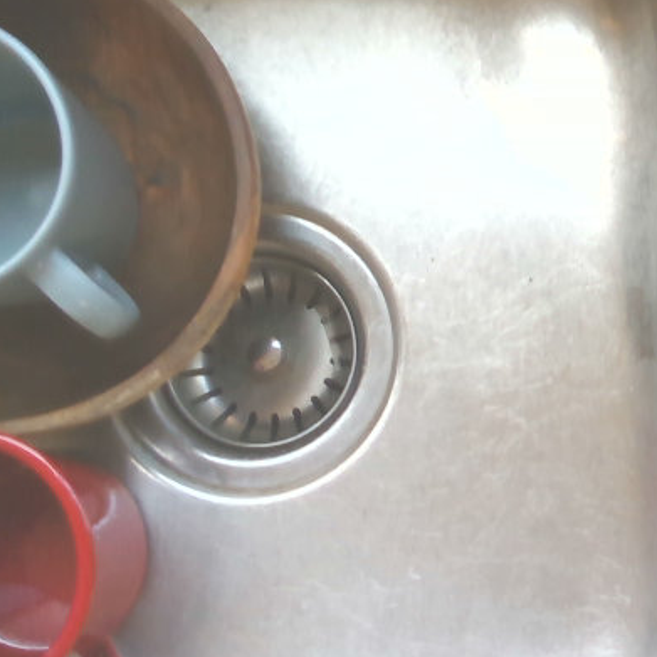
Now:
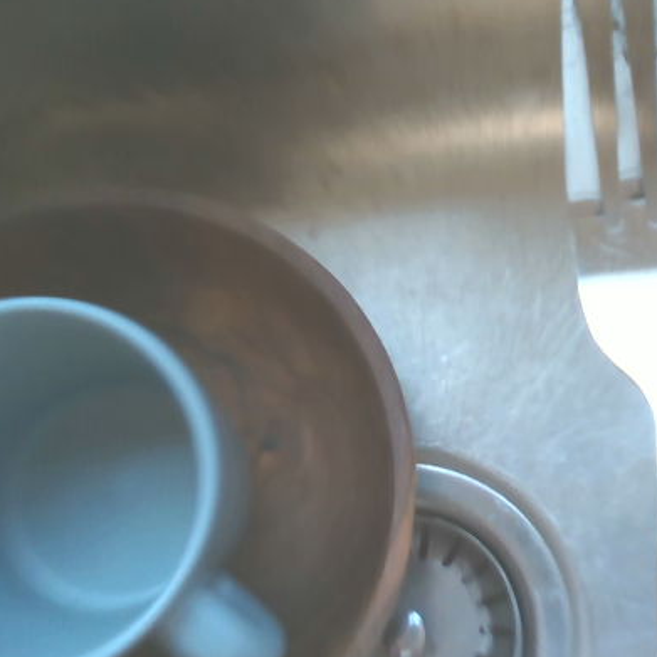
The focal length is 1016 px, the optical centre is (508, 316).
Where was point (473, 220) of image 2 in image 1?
[347, 9]
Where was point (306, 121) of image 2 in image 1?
out of view
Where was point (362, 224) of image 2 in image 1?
[252, 2]
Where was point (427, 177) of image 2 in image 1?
out of view
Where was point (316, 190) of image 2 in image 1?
out of view
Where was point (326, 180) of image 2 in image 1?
out of view
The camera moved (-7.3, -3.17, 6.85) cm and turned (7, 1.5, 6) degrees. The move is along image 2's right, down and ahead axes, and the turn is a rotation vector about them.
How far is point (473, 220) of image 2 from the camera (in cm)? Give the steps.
Match in image 1: (347, 9)
Lens distortion: small
Without the rotation = (347, 9) rotated by (-7, -1.5, -6) degrees = (300, 158)
Parallax in x = 300 - 473 = -173 px
Pixels from centre = 300 - 508 = -208 px
Depth = (focal length * move right - pixels from centre * move ahead) / parallax = (1016 * (-7.3) - (-208) * 6.85) / (-173) = (-7416.8 - (-1424.8)) / (-173) = -5992 / (-173) = 34.6 cm
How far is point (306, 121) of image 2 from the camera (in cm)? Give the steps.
Match in image 1: out of view, so can't triangulate
Depth by eye ~ 35.9 cm
